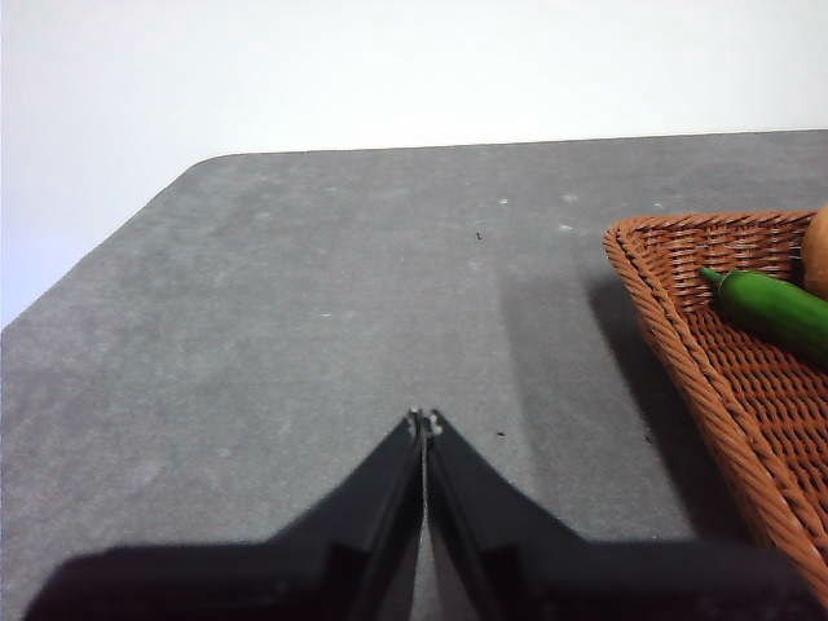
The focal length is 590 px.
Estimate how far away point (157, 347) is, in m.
0.382
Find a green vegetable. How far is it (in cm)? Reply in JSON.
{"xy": [760, 303], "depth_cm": 32.9}
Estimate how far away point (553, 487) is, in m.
0.269
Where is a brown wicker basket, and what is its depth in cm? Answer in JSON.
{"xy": [757, 401], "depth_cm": 29.6}
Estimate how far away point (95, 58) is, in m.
0.699
